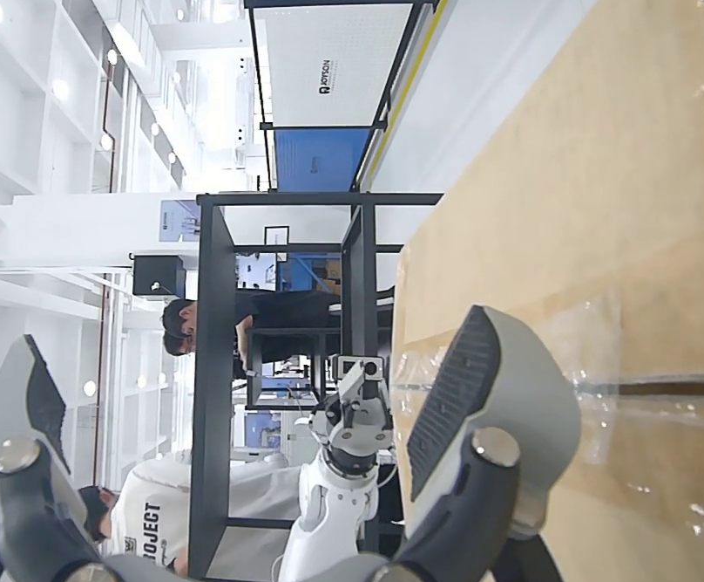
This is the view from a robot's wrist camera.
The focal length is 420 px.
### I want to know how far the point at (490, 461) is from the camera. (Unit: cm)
Looks like 7.8 cm.

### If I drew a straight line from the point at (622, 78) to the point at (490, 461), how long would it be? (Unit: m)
About 0.120 m apart.

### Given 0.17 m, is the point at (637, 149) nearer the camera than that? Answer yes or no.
yes

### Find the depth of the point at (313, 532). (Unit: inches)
About 19.6 in.

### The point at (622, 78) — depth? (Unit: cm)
Its depth is about 13.3 cm.

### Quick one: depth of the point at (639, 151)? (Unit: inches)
Depth: 5.0 in.

